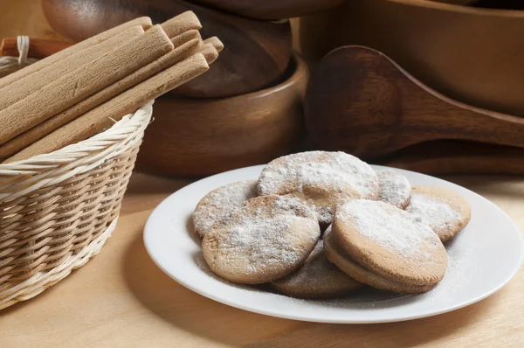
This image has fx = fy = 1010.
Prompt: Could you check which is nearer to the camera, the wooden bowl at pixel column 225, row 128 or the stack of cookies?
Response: The stack of cookies.

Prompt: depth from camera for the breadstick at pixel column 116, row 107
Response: 22.1 inches.

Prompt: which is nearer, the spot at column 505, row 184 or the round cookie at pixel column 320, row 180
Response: The round cookie at pixel column 320, row 180.

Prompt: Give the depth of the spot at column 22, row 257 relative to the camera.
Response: 20.4 inches.

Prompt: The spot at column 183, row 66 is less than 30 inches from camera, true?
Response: Yes.

